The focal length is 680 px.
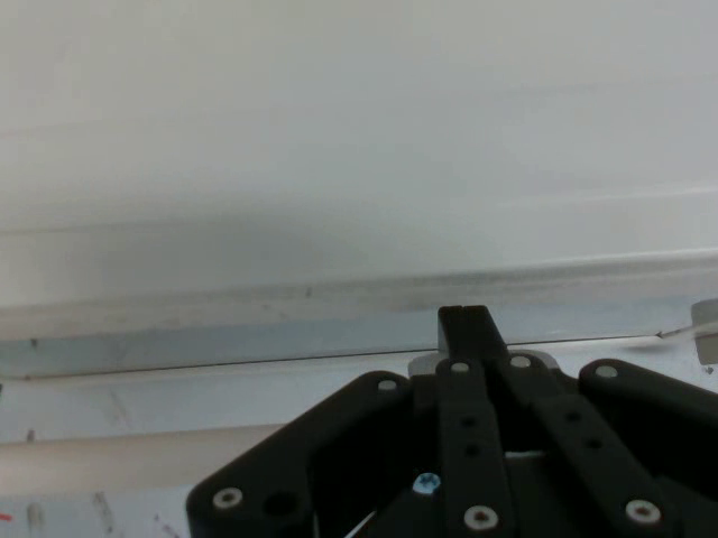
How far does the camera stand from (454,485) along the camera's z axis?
10.2 cm

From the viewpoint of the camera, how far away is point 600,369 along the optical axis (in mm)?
144

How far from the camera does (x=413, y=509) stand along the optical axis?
10.6 centimetres

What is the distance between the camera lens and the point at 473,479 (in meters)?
0.104

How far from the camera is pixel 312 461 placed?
0.118m

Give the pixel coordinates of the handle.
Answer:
[112,460]

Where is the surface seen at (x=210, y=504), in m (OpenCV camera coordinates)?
(-0.023, 0.037, 0.106)

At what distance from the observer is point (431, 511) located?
105 mm

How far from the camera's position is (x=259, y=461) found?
11.7 cm

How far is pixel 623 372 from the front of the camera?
143 mm

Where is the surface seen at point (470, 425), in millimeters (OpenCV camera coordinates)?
(20, 28, 122)
